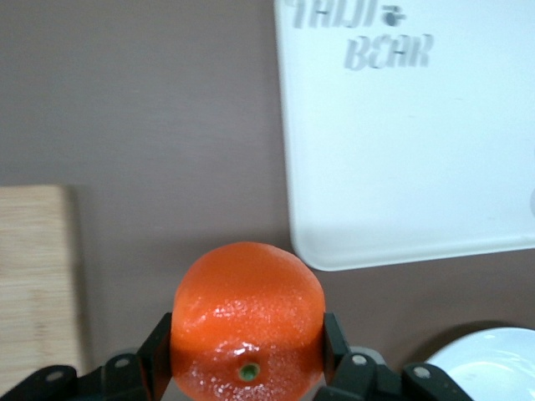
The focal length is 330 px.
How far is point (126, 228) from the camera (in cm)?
27.9
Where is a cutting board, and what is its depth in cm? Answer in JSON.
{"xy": [42, 333], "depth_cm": 26.2}
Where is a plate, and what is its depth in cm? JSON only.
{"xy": [491, 362], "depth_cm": 32.4}
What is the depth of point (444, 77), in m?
0.299
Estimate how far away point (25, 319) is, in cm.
26.0
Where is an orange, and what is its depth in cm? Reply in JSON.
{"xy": [249, 308], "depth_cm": 12.3}
